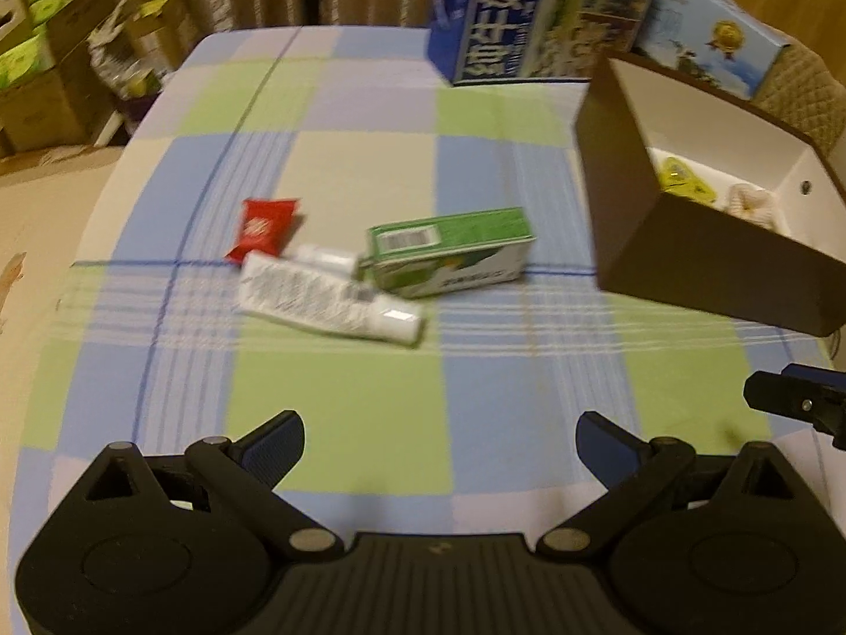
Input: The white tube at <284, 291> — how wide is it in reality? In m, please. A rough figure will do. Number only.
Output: 0.04
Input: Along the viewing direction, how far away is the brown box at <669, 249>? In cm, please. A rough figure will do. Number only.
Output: 30
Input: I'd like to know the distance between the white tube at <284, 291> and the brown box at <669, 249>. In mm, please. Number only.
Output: 294
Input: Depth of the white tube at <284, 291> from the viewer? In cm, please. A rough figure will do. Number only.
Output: 30
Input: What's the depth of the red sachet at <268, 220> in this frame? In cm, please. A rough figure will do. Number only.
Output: 32
